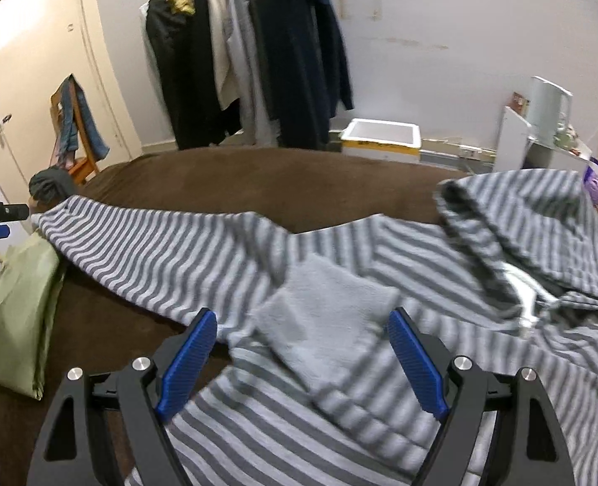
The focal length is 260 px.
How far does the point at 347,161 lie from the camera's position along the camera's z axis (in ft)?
1.158

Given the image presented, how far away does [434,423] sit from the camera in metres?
0.131

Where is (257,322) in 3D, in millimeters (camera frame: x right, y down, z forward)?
(-32, 60, 187)

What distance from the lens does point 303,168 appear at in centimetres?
35.1

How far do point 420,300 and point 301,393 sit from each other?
122 millimetres

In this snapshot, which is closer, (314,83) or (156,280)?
(156,280)

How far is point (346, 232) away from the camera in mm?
255

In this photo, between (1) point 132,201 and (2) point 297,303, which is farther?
(1) point 132,201

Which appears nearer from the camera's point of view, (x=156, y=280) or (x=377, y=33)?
(x=156, y=280)

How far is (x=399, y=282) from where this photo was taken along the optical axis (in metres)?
0.211

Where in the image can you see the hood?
(545, 235)

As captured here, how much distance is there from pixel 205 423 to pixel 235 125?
2.945ft

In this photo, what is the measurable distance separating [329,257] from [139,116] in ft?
6.333

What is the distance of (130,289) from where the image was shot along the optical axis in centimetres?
24.2

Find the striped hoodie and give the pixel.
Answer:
[386, 381]

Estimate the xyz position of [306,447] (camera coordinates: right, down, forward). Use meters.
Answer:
(0.005, 0.141, 0.138)

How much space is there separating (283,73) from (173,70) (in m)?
0.461

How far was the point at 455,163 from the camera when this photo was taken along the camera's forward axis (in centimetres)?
107.1

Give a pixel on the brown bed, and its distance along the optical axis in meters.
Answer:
(260, 181), 0.345 meters

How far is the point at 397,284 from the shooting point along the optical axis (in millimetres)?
210
